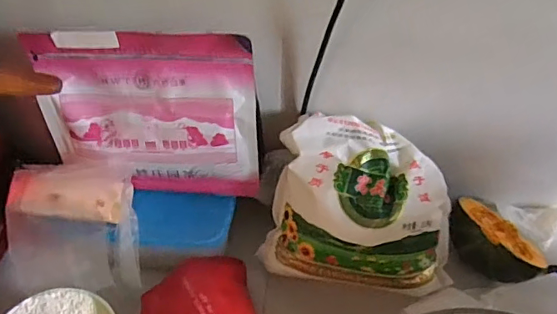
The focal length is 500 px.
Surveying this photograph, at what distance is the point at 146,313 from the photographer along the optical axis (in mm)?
525

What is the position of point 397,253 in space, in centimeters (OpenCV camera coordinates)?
(13.0, 10.5, 54.4)

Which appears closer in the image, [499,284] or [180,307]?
[180,307]

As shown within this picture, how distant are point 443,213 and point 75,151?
1.416 ft

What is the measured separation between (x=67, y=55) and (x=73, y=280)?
239 millimetres

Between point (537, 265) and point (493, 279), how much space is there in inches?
2.10

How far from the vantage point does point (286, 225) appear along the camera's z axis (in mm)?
575

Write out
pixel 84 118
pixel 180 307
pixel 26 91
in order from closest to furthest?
pixel 26 91
pixel 180 307
pixel 84 118

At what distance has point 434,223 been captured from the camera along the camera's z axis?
21.40 inches

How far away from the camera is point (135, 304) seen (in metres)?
0.535

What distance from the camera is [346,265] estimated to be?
0.545 m

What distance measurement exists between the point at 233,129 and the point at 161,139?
84 millimetres

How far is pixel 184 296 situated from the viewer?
0.517m

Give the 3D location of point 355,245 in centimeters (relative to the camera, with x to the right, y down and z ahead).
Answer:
(8.2, 9.4, 52.8)

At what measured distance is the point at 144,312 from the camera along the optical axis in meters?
0.528

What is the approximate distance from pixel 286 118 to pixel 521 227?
341mm

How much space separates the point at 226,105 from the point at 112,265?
211 mm

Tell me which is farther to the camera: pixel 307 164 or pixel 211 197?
pixel 211 197

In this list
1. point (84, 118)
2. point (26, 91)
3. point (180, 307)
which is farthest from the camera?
point (84, 118)

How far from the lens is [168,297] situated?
52.3 centimetres

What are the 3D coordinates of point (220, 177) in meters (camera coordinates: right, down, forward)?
(-0.069, 0.024, 0.590)

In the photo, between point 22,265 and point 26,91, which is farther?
point 22,265

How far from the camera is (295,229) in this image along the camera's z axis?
0.560m
